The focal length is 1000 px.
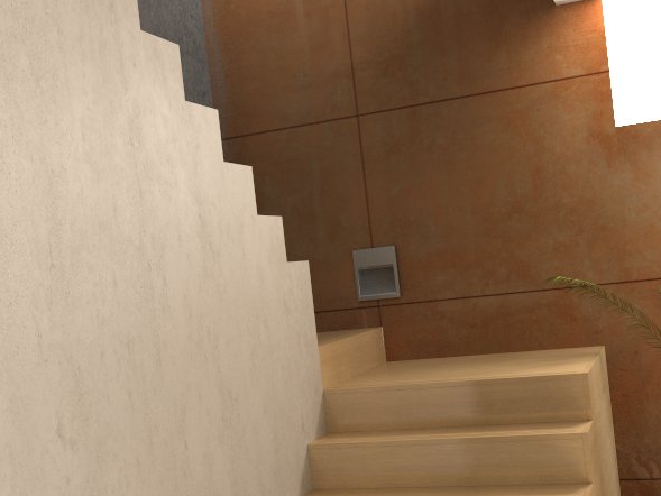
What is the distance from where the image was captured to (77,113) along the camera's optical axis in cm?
258

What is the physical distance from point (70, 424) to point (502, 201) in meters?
2.98

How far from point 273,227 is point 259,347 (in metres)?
0.51

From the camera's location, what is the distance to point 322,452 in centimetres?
386

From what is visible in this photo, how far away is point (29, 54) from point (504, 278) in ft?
9.84

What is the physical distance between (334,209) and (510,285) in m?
0.96

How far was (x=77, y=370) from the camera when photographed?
7.97ft

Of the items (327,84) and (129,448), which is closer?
(129,448)

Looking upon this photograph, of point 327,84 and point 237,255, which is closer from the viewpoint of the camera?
point 237,255

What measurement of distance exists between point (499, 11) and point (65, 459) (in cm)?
335

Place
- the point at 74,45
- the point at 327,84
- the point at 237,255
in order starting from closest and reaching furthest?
the point at 74,45, the point at 237,255, the point at 327,84

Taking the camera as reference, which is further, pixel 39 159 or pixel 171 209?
pixel 171 209

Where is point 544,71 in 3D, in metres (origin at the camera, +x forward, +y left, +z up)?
(4.82, -1.00, 0.83)

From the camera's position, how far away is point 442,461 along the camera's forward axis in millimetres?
3711

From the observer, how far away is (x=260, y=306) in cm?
359

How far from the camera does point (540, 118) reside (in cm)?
482

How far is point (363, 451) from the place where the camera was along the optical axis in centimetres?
381

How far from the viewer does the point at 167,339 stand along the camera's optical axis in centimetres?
290

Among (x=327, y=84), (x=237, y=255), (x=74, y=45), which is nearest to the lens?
(x=74, y=45)

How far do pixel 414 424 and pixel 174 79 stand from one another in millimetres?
1720

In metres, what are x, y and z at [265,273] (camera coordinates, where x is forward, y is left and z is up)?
(3.67, 0.24, -0.09)

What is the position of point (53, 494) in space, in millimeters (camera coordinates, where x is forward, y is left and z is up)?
(2269, 649, -578)

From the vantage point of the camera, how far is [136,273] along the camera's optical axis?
109 inches
